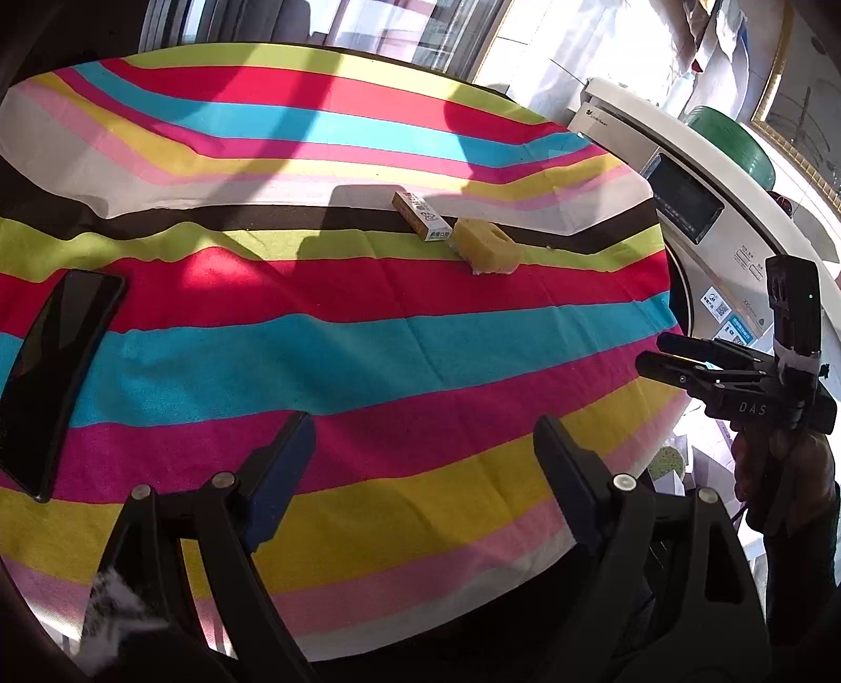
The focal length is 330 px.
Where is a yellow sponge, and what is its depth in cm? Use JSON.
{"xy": [480, 242], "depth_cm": 27.7}
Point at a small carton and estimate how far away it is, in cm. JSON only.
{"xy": [419, 214], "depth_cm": 30.6}
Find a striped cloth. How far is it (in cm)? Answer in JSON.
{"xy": [424, 368], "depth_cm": 20.0}
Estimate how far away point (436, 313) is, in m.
0.239
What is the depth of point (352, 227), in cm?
28.1
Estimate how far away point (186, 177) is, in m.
0.252
